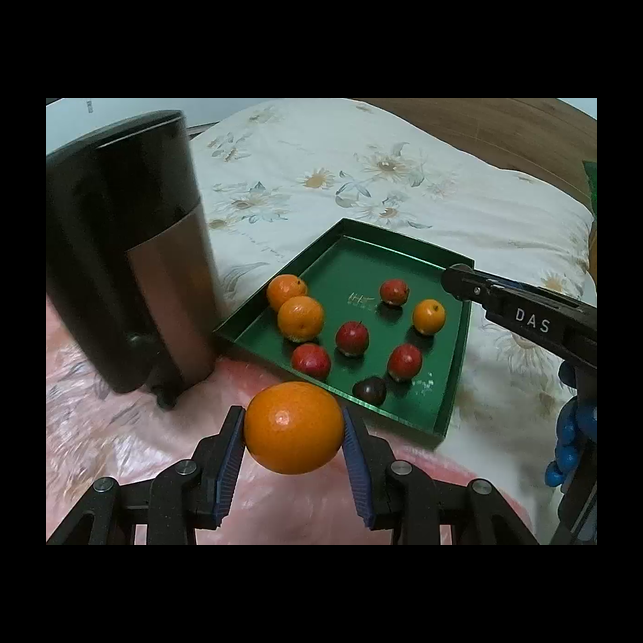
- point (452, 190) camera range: 572 millimetres
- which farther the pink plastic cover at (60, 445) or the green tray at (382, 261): the green tray
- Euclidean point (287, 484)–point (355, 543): 63 millimetres
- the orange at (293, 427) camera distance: 95 millimetres
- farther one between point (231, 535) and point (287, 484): point (287, 484)
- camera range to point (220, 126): 916 millimetres
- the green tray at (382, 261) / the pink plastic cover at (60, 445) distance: 464 millimetres
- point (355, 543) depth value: 135 millimetres
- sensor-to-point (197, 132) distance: 1516 millimetres
